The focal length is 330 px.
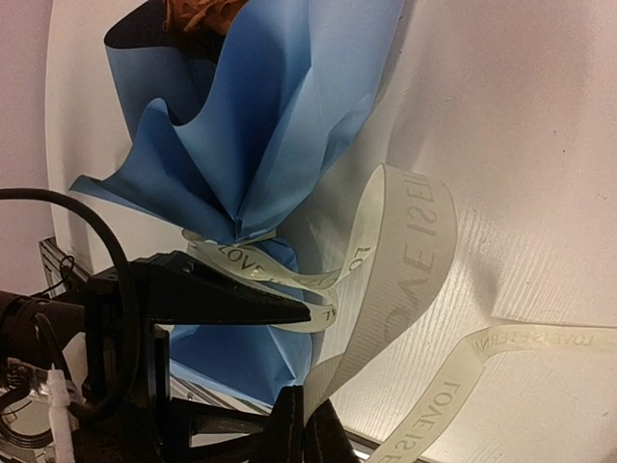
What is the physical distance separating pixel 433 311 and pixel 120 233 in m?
0.396

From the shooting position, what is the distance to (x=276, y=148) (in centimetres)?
15.6

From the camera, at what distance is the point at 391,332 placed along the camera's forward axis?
10.8cm

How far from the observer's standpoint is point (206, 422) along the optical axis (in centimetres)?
17.2

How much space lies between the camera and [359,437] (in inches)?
11.97

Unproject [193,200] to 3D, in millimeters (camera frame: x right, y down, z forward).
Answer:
(-56, -17, 167)

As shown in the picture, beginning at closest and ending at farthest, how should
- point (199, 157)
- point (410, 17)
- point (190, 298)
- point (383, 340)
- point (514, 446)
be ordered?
point (383, 340), point (190, 298), point (199, 157), point (410, 17), point (514, 446)

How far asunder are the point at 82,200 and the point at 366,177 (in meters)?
0.459

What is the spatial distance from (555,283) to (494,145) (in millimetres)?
103

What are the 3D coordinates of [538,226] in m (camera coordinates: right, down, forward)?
(0.152, -0.004, 0.176)

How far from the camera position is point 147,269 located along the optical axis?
0.395 ft

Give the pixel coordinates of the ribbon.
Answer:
(410,260)

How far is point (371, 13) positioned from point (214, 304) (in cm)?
13.9

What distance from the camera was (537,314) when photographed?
18.9cm

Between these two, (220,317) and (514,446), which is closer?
(220,317)

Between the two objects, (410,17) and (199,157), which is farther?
(410,17)

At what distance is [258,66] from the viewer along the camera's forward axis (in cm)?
13.8

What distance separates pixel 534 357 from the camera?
0.196 m
